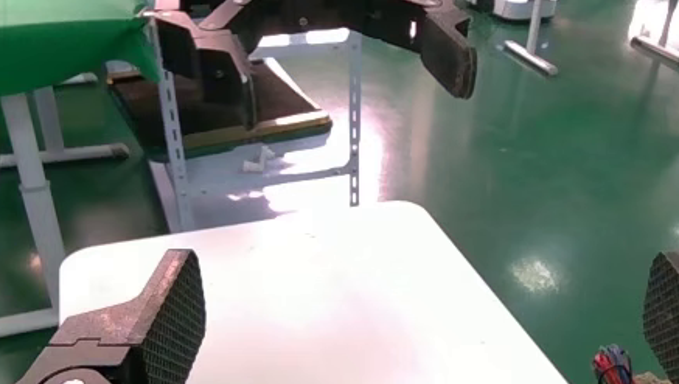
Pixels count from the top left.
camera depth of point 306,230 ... 1.064 m
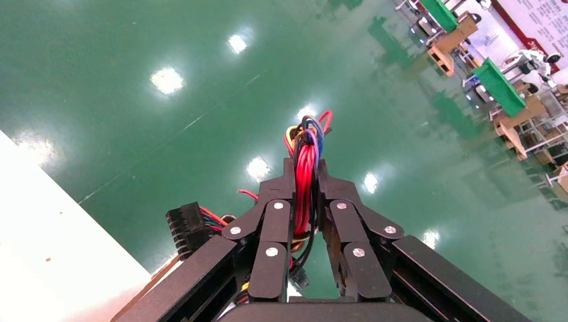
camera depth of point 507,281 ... 1.824 m
